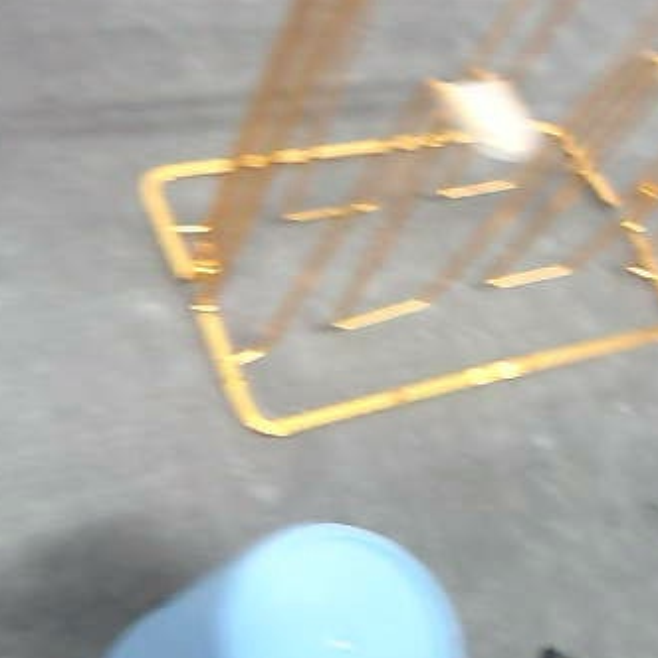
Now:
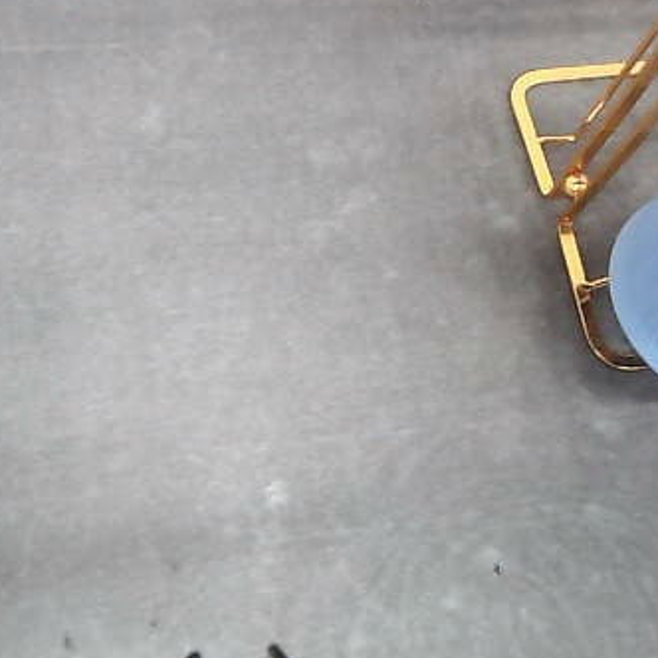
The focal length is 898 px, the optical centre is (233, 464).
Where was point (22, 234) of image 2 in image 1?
out of view
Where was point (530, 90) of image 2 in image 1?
[164, 185]
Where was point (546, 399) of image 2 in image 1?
[206, 474]
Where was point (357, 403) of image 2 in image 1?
[14, 501]
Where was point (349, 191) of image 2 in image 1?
out of view
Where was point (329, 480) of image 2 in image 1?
out of view
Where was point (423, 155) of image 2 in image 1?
[63, 250]
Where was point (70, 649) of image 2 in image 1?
out of view
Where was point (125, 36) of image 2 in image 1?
out of view
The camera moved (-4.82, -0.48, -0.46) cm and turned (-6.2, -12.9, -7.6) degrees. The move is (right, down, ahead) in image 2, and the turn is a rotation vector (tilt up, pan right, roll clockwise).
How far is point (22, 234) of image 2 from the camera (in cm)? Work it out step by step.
In image 1: out of view, so can't triangulate
Estimated depth ≈ 33.3 cm
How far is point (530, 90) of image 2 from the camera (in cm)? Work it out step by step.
In image 1: (164, 185)
Lens distortion: small
Corrected for the turn = (164, 185) rotated by (6.2, 12.9, 7.6) degrees = (415, 76)
Shift in x = 415 - 530 = -115 px
Pixels from centre = 415 - 233 = 182 px
Depth = (focal length × move right - pixels from centre × move ahead) / shift = (898 × (-4.82) - 182 × (-0.46)) / (-115) = (-4328.36 - (-83.72)) / (-115) = -4244.64 / (-115) = 36.9 cm
